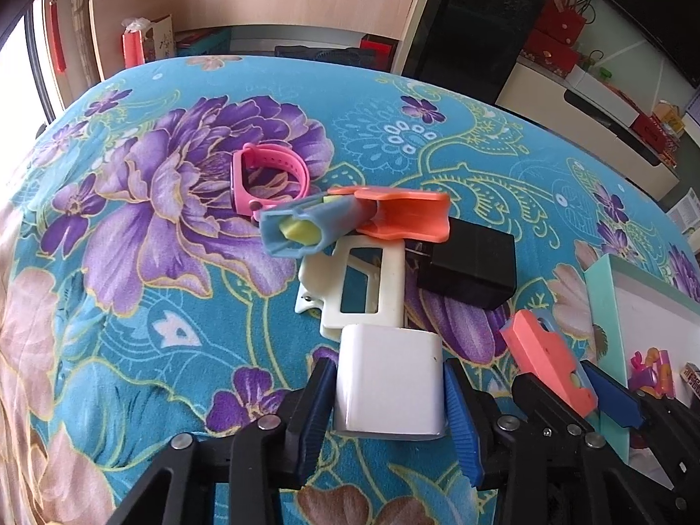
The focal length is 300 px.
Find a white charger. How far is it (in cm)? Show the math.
Pixel: (389, 375)
Edge pixels: (337, 378), (443, 387)
Apparent size = sqrt((443 - 337)**2 + (387 - 378)**2) = 106 px
Actual size ~ 4.0 cm
Depth = focal length * actual size / apparent size = 300 * 4.0 / 106 = 11.3 cm
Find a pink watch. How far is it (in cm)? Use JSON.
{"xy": [255, 156], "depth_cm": 17.2}
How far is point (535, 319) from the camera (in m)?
0.146
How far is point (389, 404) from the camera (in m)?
0.101
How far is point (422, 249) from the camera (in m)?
0.155
